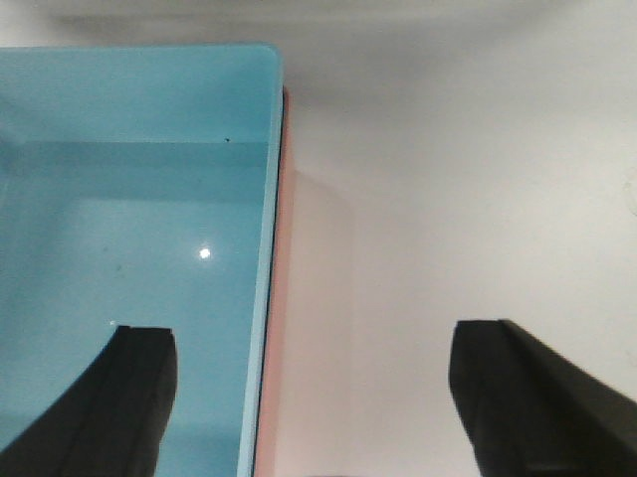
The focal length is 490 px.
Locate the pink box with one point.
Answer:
(282, 247)

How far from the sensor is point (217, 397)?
0.326 metres

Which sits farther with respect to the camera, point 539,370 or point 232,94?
point 232,94

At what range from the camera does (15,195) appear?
1.341 feet

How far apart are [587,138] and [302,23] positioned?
268mm

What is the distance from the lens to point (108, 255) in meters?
0.380

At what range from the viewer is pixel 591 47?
42.5 centimetres

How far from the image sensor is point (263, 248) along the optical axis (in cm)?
25.0

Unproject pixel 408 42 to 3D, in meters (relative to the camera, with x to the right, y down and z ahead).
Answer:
(0.081, -0.162, 0.445)

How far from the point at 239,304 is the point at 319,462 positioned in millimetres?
118

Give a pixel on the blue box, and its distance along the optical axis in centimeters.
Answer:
[128, 219], 38.9 centimeters

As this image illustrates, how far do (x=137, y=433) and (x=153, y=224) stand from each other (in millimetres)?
323

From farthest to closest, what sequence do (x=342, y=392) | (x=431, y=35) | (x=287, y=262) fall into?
(x=431, y=35), (x=287, y=262), (x=342, y=392)

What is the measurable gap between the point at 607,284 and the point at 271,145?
261mm

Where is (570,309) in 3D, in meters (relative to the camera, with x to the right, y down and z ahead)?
(0.178, 0.062, 0.351)

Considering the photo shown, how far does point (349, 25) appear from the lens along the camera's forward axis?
459 millimetres

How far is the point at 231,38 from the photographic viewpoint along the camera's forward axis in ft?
1.526

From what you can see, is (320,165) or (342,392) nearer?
(342,392)

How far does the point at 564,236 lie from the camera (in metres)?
0.370
